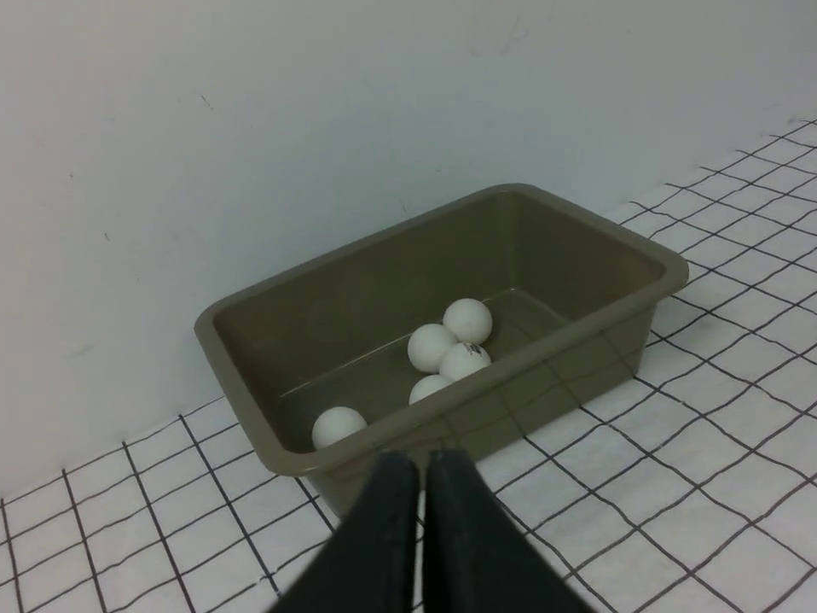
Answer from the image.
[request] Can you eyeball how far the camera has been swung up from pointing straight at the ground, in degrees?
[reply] 58
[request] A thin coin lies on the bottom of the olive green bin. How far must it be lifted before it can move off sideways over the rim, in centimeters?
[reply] 8.6
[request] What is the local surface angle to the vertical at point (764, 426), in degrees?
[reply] 90
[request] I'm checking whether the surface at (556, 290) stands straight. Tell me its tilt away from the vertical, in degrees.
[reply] 12
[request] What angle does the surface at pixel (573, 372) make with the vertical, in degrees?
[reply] 14
